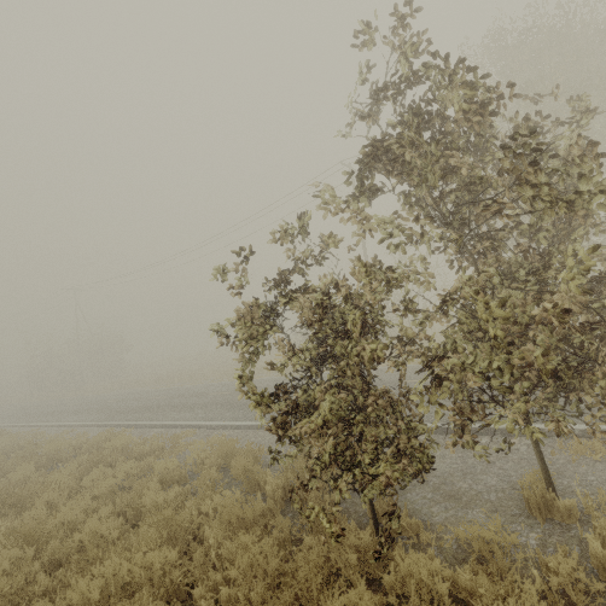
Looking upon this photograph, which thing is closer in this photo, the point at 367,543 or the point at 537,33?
the point at 367,543

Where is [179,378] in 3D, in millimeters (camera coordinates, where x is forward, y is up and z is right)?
(29953, -5627, -9164)

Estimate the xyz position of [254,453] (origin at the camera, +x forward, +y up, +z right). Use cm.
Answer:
(822, -311, -98)

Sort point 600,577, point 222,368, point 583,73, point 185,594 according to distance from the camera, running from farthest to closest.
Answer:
1. point 222,368
2. point 583,73
3. point 185,594
4. point 600,577

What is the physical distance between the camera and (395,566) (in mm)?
4246

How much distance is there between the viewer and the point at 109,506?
288 inches

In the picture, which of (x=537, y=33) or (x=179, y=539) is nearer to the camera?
(x=179, y=539)

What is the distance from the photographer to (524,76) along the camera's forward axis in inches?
602

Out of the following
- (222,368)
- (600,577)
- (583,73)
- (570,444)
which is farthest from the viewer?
(222,368)

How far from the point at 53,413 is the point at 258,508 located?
2375 centimetres

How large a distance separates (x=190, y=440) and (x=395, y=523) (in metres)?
8.49

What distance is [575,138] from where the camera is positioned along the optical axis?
457 cm

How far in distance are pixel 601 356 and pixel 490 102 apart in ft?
9.88

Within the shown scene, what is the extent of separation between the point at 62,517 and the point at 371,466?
5900 millimetres

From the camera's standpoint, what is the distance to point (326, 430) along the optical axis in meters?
4.22

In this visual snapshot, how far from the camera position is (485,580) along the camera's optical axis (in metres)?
3.36

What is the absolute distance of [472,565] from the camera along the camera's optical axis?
12.7 ft

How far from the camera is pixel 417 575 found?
12.0 feet

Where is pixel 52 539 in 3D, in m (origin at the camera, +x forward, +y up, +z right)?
(6.26, -3.56, -3.76)

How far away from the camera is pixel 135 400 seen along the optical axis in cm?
2236

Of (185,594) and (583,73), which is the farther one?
(583,73)

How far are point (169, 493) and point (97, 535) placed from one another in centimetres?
122
